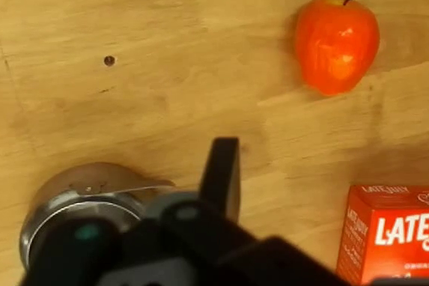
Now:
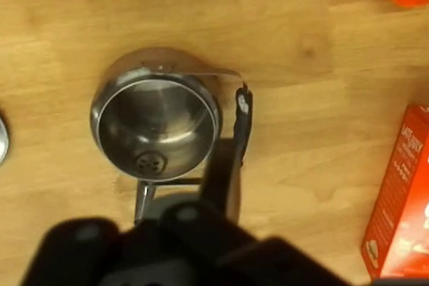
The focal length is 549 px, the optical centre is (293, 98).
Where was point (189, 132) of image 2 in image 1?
hidden
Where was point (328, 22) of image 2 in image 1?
[259, 117]
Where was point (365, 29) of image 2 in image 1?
[297, 119]
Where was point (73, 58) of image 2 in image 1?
[0, 186]
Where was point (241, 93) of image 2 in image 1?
hidden
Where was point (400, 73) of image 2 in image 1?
[338, 157]
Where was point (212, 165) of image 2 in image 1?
on the gripper
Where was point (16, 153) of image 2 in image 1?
out of view
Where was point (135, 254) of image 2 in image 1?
on the gripper
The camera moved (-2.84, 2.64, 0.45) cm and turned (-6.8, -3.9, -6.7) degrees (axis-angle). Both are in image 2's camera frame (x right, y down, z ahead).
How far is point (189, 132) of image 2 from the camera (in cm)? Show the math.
Match in image 1: hidden, so can't triangulate
Estimated depth: about 53.3 cm
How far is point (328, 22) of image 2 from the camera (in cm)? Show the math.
Match in image 1: (259, 117)
Lens distortion: small
Corrected for the turn = (259, 117) rotated by (6.8, 3.9, 6.7) degrees = (298, 50)
Parallax in x = 298 - 328 = -30 px
Pixels from centre = 298 - 293 = 5 px
Depth = (focal length * move right - pixels from centre * move ahead) / parallax = (549 * (-2.84) - 5 * 0.45) / (-30) = (-1559.16 - 2.25) / (-30) = -1561.41 / (-30) = 52.0 cm
